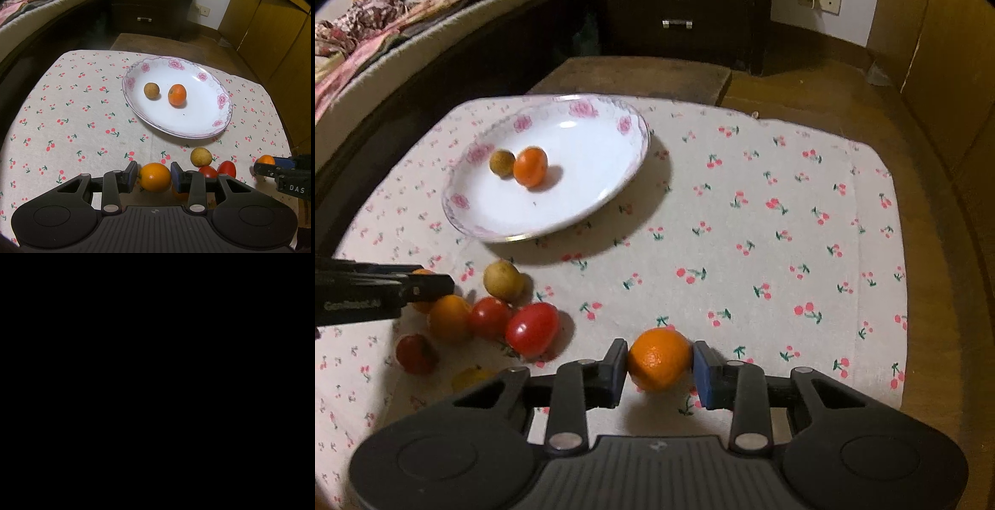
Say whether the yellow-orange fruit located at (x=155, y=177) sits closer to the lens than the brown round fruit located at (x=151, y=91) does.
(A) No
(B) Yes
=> (B)
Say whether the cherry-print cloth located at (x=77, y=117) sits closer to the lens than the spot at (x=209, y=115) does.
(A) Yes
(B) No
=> (A)
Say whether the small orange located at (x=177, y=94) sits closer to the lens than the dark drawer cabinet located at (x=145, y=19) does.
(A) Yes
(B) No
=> (A)
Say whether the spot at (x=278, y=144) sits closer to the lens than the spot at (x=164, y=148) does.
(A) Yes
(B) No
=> (B)
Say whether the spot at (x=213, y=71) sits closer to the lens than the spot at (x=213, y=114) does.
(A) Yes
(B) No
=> (B)
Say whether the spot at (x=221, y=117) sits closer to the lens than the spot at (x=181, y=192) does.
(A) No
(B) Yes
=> (A)
